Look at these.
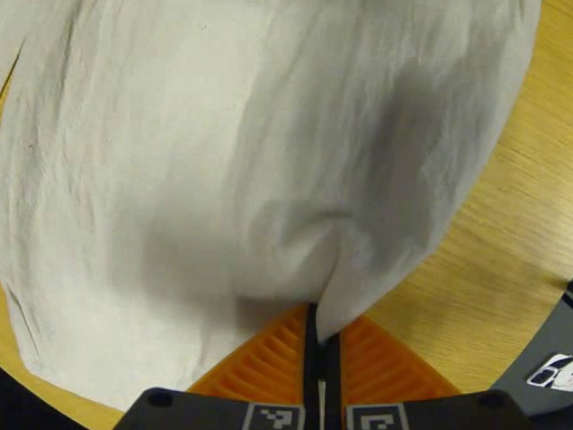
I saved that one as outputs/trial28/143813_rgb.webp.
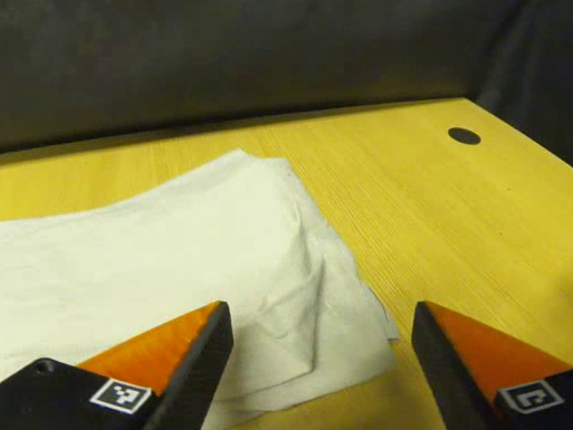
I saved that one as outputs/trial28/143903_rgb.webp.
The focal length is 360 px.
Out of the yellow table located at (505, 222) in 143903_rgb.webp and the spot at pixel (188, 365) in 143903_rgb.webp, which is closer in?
The spot at pixel (188, 365) in 143903_rgb.webp.
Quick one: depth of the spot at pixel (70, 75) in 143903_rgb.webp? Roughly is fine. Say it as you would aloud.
Thirty-one centimetres.
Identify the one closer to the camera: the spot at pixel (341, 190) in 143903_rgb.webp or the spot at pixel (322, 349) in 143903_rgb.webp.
The spot at pixel (322, 349) in 143903_rgb.webp.
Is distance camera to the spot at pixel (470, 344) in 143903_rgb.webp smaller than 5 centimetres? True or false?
False.
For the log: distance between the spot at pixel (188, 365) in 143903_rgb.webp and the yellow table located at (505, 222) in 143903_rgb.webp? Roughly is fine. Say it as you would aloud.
Thirty-seven centimetres.
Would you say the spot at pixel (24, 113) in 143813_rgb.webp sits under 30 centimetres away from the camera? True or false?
True.
